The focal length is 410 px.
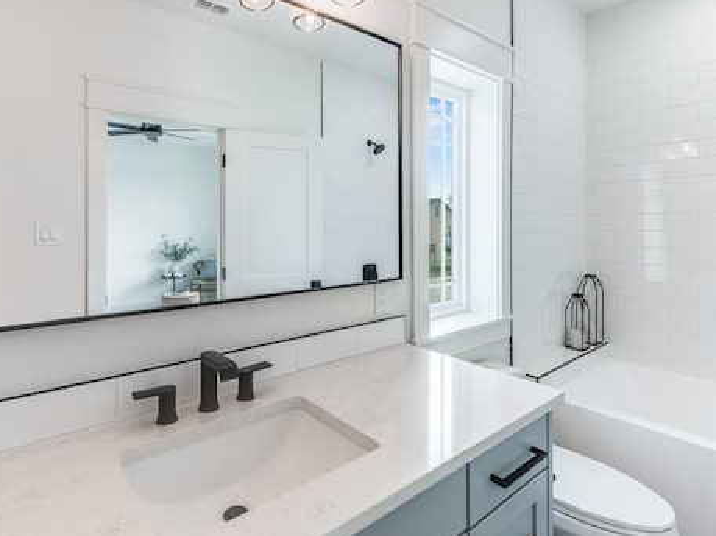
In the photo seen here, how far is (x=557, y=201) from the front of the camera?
97.3 inches

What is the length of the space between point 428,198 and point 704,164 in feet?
5.84

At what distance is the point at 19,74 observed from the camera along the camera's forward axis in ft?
2.40

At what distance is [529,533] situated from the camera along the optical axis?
3.57ft

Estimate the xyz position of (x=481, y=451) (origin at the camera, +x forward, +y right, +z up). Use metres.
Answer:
(0.87, 0.24, -0.36)

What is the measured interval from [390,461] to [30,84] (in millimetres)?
1017

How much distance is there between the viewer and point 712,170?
232cm

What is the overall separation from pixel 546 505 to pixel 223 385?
894 mm

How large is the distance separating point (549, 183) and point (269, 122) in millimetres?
1830

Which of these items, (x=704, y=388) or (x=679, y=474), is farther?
(x=704, y=388)

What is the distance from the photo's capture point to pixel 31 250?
2.54ft

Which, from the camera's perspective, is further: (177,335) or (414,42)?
(414,42)

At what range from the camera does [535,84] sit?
2235 millimetres

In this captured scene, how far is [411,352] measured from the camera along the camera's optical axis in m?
1.45

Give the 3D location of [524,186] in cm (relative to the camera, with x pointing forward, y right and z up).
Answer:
(219, 86, 44)

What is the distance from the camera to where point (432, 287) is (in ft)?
6.78

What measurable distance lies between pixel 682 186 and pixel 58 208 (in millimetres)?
2957

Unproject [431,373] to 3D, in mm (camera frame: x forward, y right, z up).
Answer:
(1245, 209, -306)

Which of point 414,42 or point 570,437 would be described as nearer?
point 414,42

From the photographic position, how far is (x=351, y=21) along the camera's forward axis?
1344mm

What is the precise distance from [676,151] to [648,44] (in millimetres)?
665

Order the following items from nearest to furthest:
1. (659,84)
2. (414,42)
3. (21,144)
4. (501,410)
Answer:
(21,144), (501,410), (414,42), (659,84)

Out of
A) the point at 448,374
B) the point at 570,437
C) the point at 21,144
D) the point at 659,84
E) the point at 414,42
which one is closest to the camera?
the point at 21,144
